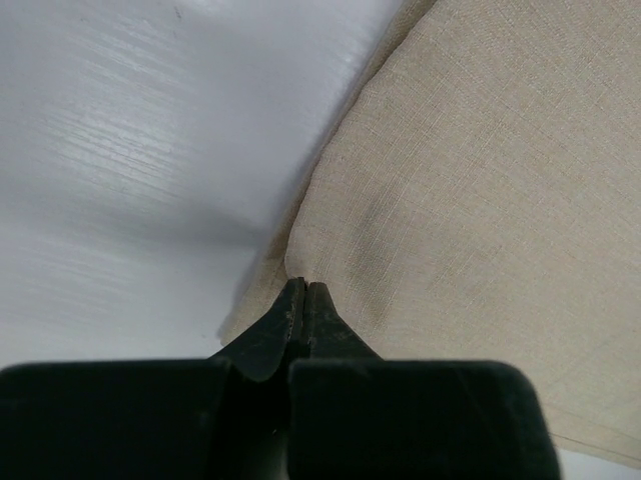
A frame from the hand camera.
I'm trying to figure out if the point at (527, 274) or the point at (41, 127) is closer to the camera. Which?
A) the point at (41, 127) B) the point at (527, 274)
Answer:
A) the point at (41, 127)
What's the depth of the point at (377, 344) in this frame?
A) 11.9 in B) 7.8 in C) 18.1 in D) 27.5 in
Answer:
B) 7.8 in
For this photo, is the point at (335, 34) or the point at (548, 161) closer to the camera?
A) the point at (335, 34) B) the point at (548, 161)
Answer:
A) the point at (335, 34)
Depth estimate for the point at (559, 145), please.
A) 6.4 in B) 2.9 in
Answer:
A) 6.4 in
